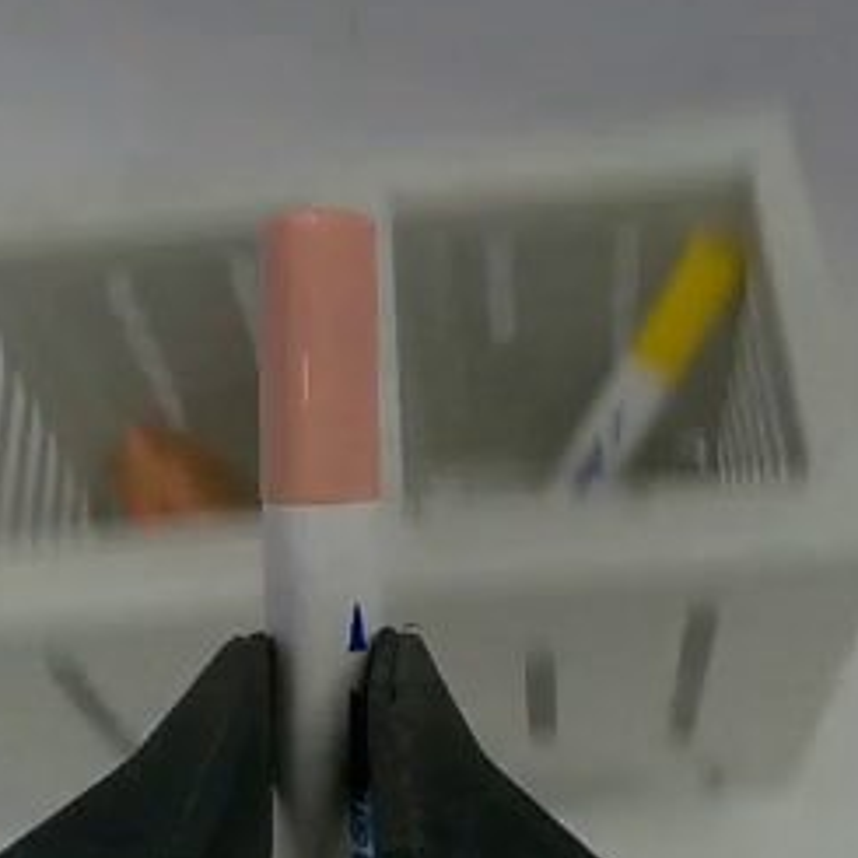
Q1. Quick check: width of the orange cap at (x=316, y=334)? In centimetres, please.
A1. 1.3 centimetres

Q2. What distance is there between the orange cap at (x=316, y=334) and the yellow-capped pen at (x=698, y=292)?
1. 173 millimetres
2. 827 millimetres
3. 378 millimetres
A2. 1

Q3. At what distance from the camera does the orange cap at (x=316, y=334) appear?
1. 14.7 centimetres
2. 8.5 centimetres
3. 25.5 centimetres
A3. 1

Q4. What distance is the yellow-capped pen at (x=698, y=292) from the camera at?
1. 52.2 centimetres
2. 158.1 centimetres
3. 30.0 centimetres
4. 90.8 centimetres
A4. 3

